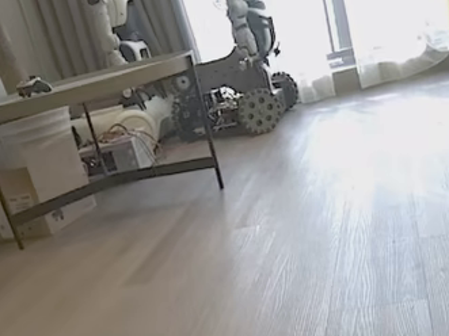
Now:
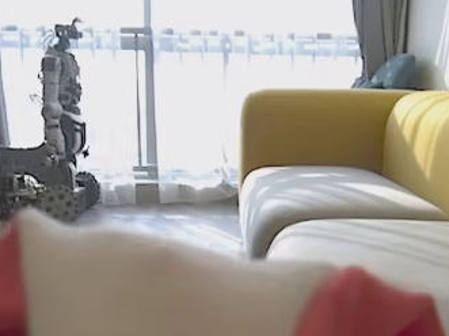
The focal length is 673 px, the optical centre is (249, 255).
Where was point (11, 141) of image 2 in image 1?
[202, 57]
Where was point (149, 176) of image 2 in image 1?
[346, 62]
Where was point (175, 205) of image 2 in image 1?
[378, 86]
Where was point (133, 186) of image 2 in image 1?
[330, 76]
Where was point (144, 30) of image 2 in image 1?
out of view
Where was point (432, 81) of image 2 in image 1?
out of view
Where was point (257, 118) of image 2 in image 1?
out of view
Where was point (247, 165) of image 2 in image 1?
out of view
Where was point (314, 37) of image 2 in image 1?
out of view
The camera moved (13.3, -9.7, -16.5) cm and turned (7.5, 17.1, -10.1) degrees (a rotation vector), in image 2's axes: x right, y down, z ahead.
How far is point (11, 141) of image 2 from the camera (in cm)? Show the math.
In image 1: (202, 57)
Lens distortion: small
Corrected for the turn = (202, 57) rotated by (-7.5, -17.1, 10.1) degrees = (25, 118)
Shift in y = 118 − 141 = -23 px
Pixels from centre = 118 − 255 = -137 px
Depth = (focal length × move down − pixels from centre × move ahead) ÷ shift = (673 × (-9.7) − (-137) × (-16.5)) ÷ (-23) = (-6528.1 − 2260.5) ÷ (-23) = -8788.6 ÷ (-23) = 382.1 cm
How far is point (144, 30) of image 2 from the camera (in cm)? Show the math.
In image 1: out of view, so can't triangulate
Estimated depth ≈ 382.5 cm
